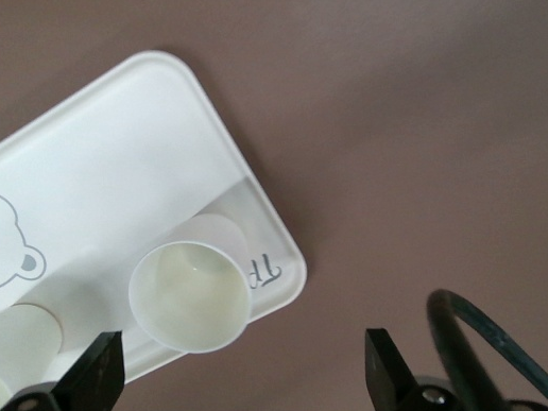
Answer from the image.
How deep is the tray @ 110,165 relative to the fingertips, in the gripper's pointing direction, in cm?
Around 15.9 centimeters.
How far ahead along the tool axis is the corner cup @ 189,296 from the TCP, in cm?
Around 15.4 centimeters.
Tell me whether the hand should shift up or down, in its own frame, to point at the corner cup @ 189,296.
Down.
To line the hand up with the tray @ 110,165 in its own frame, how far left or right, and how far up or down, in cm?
Left 11.0 centimeters, up 5.8 centimeters.
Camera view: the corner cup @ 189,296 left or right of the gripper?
Left.
